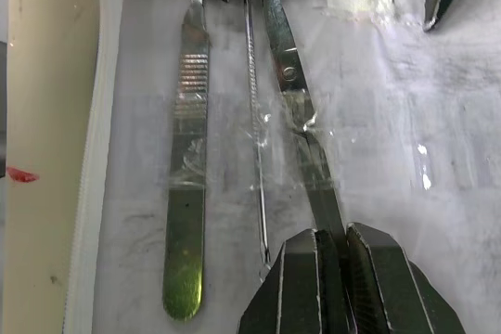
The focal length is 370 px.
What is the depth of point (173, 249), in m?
0.110
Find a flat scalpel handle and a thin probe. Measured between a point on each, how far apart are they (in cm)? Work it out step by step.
Flat scalpel handle: pixel (184, 208), depth ~ 11.2 cm
Thin probe: pixel (262, 204), depth ~ 11.3 cm
Offset in the image plane ~ 2.4 cm
Depth offset = 11.3 - 11.2 = 0.1 cm
Straight-line distance = sqrt(offset in the image plane**2 + depth offset**2) = sqrt(2.4**2 + 0.1**2) = 2.4 cm
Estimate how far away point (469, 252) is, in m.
0.115
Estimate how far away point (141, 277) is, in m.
0.109
